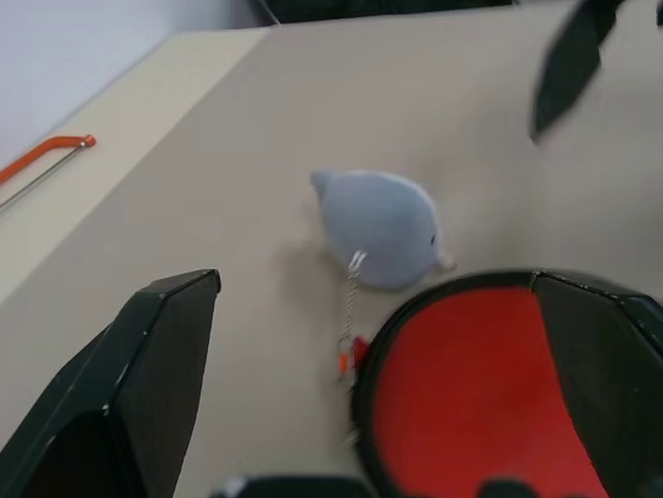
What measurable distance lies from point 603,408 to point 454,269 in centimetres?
24.8

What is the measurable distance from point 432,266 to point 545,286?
0.212m

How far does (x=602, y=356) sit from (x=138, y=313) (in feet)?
0.241

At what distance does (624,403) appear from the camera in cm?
7.1

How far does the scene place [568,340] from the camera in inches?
3.51

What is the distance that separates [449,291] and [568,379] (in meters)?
0.207

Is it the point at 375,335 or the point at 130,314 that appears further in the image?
the point at 375,335

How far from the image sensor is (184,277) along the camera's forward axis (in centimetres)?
9.7

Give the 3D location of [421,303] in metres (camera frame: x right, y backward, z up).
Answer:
(0.054, -0.290, -0.033)

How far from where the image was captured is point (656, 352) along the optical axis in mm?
66

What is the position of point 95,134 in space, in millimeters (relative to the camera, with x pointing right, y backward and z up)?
(-302, -622, 147)

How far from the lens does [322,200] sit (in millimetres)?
306

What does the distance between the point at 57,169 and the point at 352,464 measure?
0.509 metres

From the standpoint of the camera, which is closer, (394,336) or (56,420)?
(56,420)

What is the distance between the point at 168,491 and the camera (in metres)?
0.073

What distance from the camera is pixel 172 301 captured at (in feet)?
0.258

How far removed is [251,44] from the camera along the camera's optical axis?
716mm

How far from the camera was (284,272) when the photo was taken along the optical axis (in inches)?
13.82

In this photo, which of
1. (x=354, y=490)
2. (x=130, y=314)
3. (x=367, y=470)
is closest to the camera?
(x=354, y=490)

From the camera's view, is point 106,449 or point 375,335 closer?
point 106,449

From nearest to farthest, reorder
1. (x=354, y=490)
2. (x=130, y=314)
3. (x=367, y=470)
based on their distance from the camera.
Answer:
(x=354, y=490), (x=130, y=314), (x=367, y=470)

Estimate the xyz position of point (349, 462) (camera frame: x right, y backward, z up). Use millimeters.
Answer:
(9, -248, -109)
